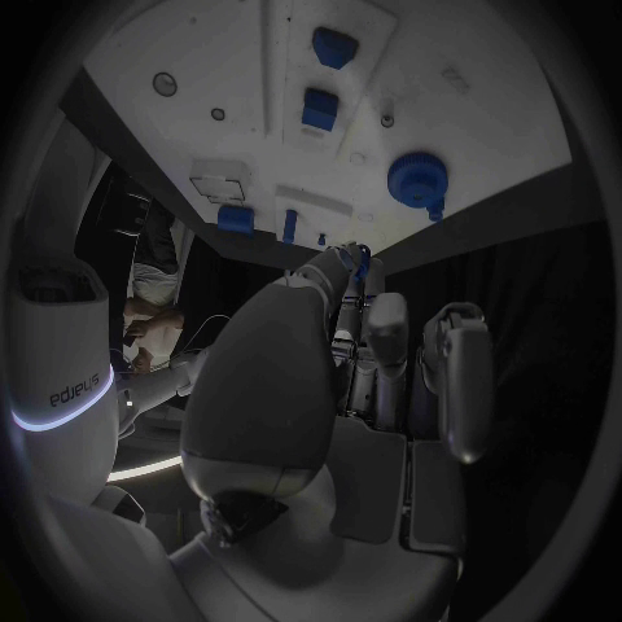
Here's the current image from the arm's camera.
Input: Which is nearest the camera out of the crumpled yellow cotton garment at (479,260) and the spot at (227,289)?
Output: not in view
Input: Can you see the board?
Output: yes
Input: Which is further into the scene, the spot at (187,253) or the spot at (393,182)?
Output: spot at (187,253)
